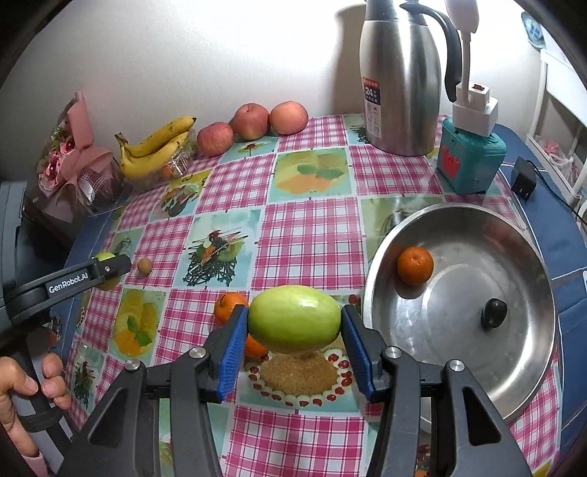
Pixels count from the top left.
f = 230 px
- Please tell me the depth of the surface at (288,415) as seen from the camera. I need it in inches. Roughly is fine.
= 7
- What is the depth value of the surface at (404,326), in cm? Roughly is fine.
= 18
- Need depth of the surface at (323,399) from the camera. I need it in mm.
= 168
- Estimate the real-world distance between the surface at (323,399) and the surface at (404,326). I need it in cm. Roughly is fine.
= 10
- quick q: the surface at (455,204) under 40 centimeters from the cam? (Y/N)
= Y
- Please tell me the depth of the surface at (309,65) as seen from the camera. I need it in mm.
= 320
